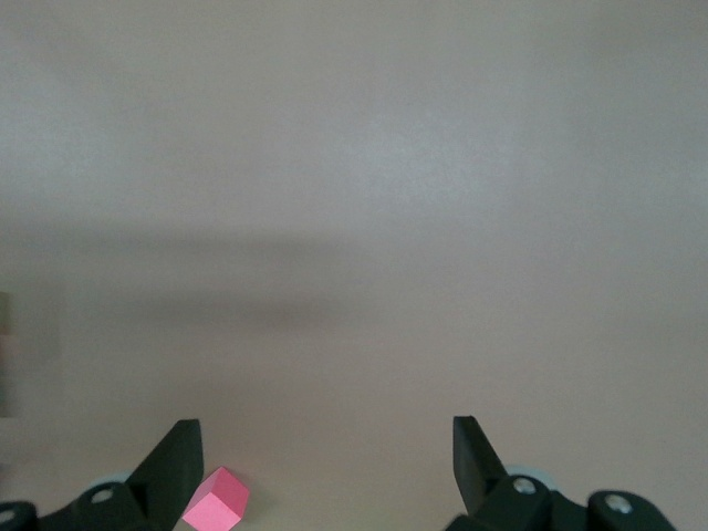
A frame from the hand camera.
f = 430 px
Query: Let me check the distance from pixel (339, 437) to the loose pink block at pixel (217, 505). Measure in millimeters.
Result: roughly 191 mm
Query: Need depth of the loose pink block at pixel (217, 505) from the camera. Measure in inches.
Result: roughly 23.4 in
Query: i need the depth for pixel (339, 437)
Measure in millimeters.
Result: roughly 643 mm
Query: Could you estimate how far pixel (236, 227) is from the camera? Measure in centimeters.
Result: roughly 58.7 cm
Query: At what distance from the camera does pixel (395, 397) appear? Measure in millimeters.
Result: roughly 634 mm
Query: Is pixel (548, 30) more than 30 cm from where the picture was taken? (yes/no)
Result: yes
